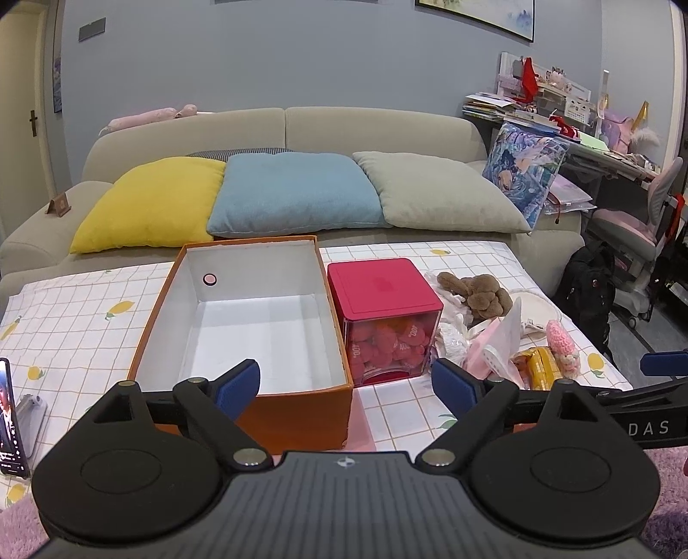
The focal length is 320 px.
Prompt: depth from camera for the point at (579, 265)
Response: 85.8 cm

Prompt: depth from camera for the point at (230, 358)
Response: 42.3 cm

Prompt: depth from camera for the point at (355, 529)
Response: 4.1 cm

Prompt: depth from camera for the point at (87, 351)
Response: 39.3 cm

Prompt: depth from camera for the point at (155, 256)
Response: 65.4 cm

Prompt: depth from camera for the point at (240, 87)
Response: 121.8 cm

